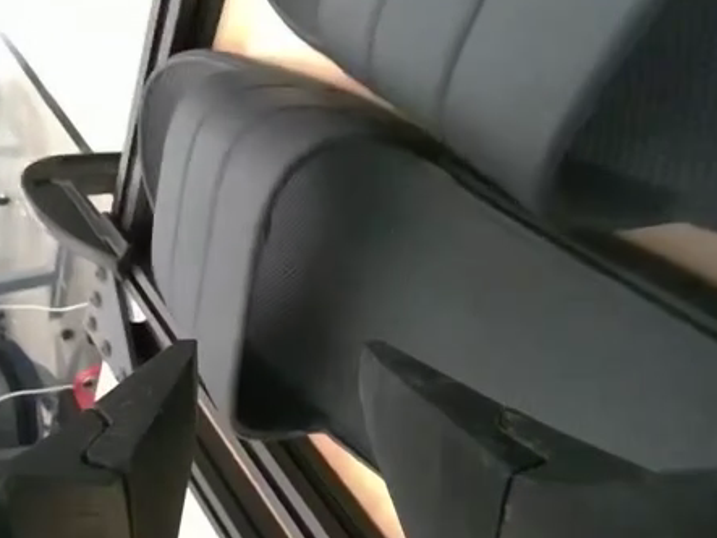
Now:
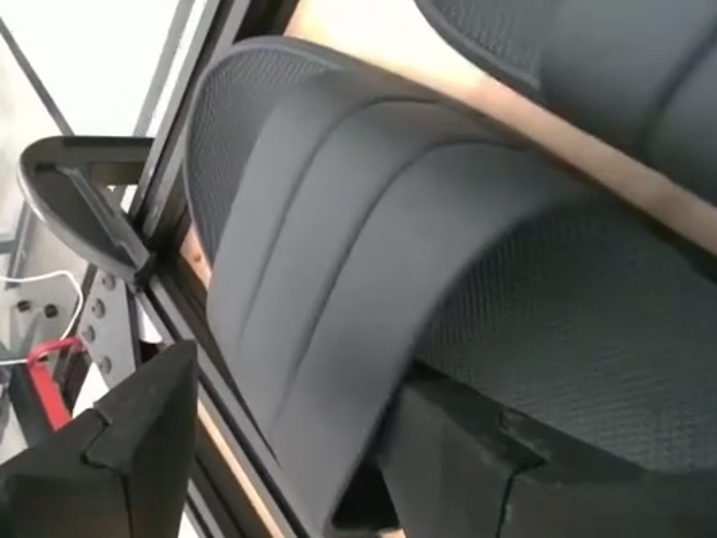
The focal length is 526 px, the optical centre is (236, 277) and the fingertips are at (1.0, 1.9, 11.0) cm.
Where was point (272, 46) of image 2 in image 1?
[190, 57]
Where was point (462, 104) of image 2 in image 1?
[329, 88]
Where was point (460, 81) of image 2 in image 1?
[330, 71]
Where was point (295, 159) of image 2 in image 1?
[187, 139]
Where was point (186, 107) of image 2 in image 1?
[139, 116]
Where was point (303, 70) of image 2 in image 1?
[206, 73]
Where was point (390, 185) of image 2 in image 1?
[235, 146]
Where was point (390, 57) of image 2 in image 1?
[284, 58]
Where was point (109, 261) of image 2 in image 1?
[96, 254]
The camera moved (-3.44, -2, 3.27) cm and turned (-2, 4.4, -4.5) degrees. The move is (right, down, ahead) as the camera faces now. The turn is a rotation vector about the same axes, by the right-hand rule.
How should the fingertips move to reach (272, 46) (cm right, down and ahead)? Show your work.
Same point in image 1: (190, 57)
Lens distortion: small
With the camera's turn undone = (190, 57) rotated by (2, -4.4, 4.5) degrees = (167, 28)
Disparity in x = 167 - 272 = -105 px
Pixels from centre = 167 - 236 = -69 px
Depth = (focal length * move right - pixels from centre * move ahead) / disparity = (526 * (-3.44) - (-69) * 3.27) / (-105) = (-1809.44 - (-225.63)) / (-105) = -1583.81 / (-105) = 15.1 cm
Right of the camera = (x - centre x) * depth / focal length = (272 - 236) * 15.1 / 526 = 1.0 cm
Down from the camera = (y - centre y) * depth / focal length = (46 - 277) * 15.1 / 526 = -6.6 cm
Offset = (right, down, depth) - fingertips = (1.0, -6.6, 15.1) - (1.0, 1.9, 11.0) = (0.0, -8.5, 4.1) cm
Is that point where the fingertips would close? no
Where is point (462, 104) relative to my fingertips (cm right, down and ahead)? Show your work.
Same point in image 1: (329, 88)
Lens distortion: small
With the camera's turn undone = (329, 88) rotated by (2, -4.4, 4.5) degrees = (304, 76)
Disparity in x = 304 - 462 = -158 px
Pixels from centre = 304 - 236 = 68 px
Depth = (focal length * move right - pixels from centre * move ahead) / disparity = (526 * (-3.44) - 68 * 3.27) / (-158) = (-1809.44 - 222.36) / (-158) = -2031.8 / (-158) = 12.9 cm
Right of the camera = (x - centre x) * depth / focal length = (462 - 236) * 12.9 / 526 = 5.5 cm
Down from the camera = (y - centre y) * depth / focal length = (104 - 277) * 12.9 / 526 = -4.2 cm
Offset = (right, down, depth) - fingertips = (5.5, -4.2, 12.9) - (1.0, 1.9, 11.0) = (4.5, -6.1, 1.9) cm
Is that point where the fingertips would close? no
